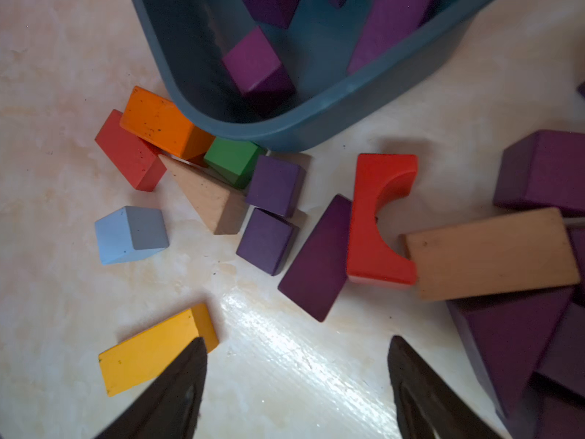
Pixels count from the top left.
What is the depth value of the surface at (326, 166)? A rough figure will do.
It's 16 cm away.
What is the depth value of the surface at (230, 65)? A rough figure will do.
It's 14 cm away.
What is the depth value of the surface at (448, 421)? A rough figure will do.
It's 6 cm away.
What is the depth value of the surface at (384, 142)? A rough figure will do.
It's 15 cm away.
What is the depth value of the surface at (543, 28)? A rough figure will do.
It's 13 cm away.
